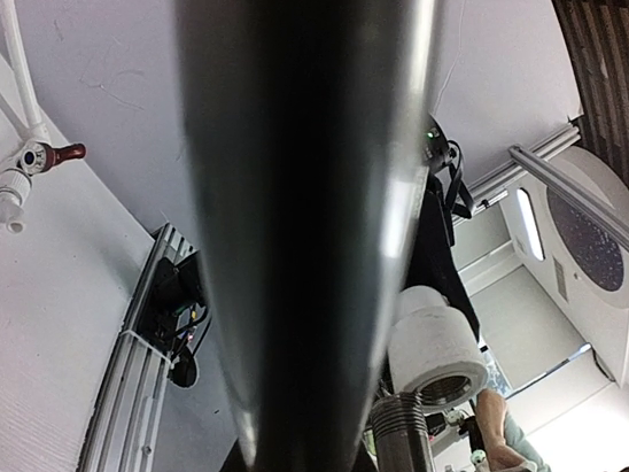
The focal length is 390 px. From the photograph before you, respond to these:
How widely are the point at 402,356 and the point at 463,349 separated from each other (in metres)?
0.024

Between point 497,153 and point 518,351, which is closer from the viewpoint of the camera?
point 497,153

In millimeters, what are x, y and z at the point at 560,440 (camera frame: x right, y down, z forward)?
(2916, 2427, 3568)

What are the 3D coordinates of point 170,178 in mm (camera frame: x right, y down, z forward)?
(-282, -112, 726)

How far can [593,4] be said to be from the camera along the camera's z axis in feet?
4.915

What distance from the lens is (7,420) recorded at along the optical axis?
0.289m

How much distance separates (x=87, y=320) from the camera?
1.579ft

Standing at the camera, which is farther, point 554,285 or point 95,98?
point 554,285

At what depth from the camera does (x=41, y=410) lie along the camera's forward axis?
0.337 meters

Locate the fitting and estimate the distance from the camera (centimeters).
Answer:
(436,346), 13.9 centimeters

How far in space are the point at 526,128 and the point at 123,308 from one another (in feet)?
2.835

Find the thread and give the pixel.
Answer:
(401,441)

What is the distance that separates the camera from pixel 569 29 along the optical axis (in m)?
1.868

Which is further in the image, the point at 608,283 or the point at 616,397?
the point at 616,397

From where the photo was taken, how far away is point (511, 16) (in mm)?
612

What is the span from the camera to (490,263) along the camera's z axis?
16.835ft

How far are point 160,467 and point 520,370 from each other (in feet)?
16.764

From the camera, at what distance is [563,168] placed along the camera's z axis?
2.561m

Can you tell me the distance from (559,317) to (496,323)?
2.948 ft
